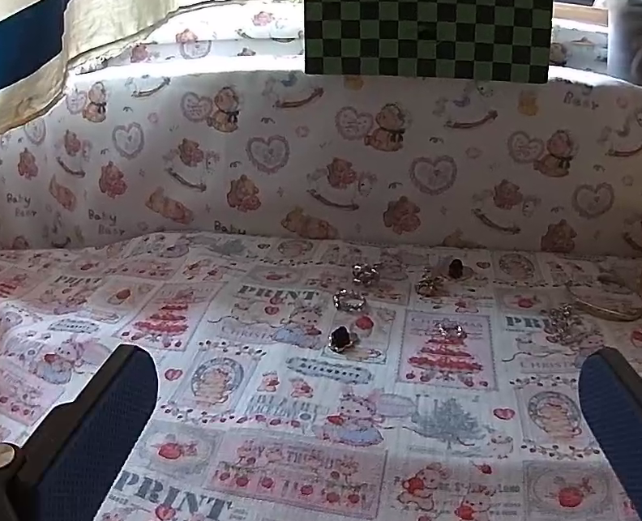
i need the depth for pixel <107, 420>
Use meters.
About 0.086 m.

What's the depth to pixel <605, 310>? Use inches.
About 11.3 in.

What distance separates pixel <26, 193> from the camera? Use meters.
Close to 0.463 m.

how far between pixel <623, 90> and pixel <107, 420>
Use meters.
~0.381 m

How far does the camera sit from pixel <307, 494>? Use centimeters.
About 18.8 cm.

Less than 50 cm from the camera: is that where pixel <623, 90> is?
Yes

